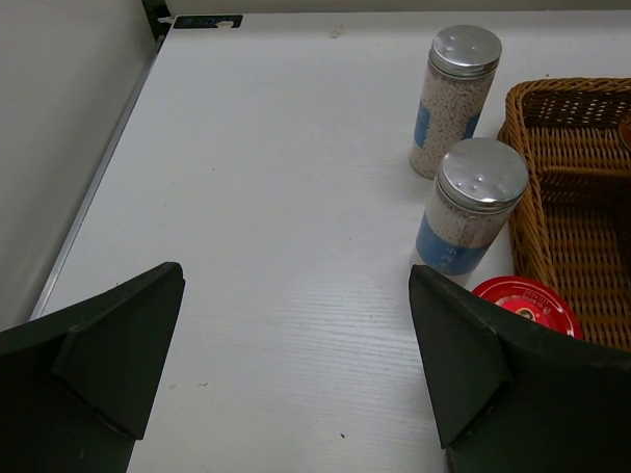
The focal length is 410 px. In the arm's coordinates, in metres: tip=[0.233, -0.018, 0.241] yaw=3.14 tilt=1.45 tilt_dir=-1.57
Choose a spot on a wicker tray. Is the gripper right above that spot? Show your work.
Wicker tray: pixel (580, 218)
Going straight down, the gripper lands at: (315, 395)
Offset right in the picture ≈ 0.269 m
Offset up in the picture ≈ 0.161 m
Picture right, in the arm's axes = (cos(yaw), sin(yaw)) = (cos(3.14), sin(3.14)) = (-1.000, 0.002)
Picture up, in the arm's axes = (-sin(yaw), cos(yaw)) = (-0.002, -1.000)
Move = offset right × picture right + offset up × picture up = 0.269 × (-1.000, 0.002) + 0.161 × (-0.002, -1.000) = (-0.269, -0.160) m
Goal = tip + move = (0.233, -0.018) + (-0.269, -0.160) = (-0.036, -0.178) m
Length of the move = √((-0.269)² + (-0.160)²) = 0.313 m
Lined up (within 0.02 m)? 0.313 ≥ 0.02, so no
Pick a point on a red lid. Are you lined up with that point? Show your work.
Red lid: pixel (525, 296)
Going straight down, the gripper lands at: (315, 395)
Offset right in the picture ≈ 0.129 m
Offset up in the picture ≈ 0.029 m
Picture right, in the arm's axes = (cos(yaw), sin(yaw)) = (cos(3.14), sin(3.14)) = (-1.000, 0.002)
Picture up, in the arm's axes = (-sin(yaw), cos(yaw)) = (-0.002, -1.000)
Move = offset right × picture right + offset up × picture up = 0.129 × (-1.000, 0.002) + 0.029 × (-0.002, -1.000) = (-0.129, -0.029) m
Goal = tip + move = (0.233, -0.018) + (-0.129, -0.029) = (0.104, -0.047) m
Length of the move = √((-0.129)² + (-0.029)²) = 0.132 m
Lined up (within 0.02 m)? 0.132 ≥ 0.02, so no
